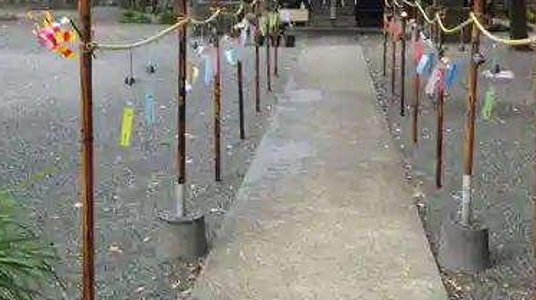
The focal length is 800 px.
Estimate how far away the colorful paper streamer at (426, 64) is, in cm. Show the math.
Edges: (429, 52), (421, 75)
Physical size: about 17.5 cm
Size in the image = sqrt((429 - 421)^2 + (75 - 52)^2) = 24 px
Depth = focal length * physical size / size in the image = 800 * 17.5 / 24 = 583.3 cm
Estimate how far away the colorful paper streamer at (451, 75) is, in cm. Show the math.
Edges: (454, 63), (447, 87)
Physical size: about 16.7 cm
Size in the image = sqrt((454 - 447)^2 + (87 - 63)^2) = 25 px
Depth = focal length * physical size / size in the image = 800 * 16.7 / 25 = 534.4 cm
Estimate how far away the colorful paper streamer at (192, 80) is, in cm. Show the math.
Edges: (194, 65), (190, 92)
Physical size: about 17.1 cm
Size in the image = sqrt((194 - 190)^2 + (92 - 65)^2) = 27 px
Depth = focal length * physical size / size in the image = 800 * 17.1 / 27 = 506.7 cm
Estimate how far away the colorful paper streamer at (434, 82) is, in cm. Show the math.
Edges: (442, 68), (428, 95)
Physical size: about 19.3 cm
Size in the image = sqrt((442 - 428)^2 + (95 - 68)^2) = 30 px
Depth = focal length * physical size / size in the image = 800 * 19.3 / 30 = 514.7 cm
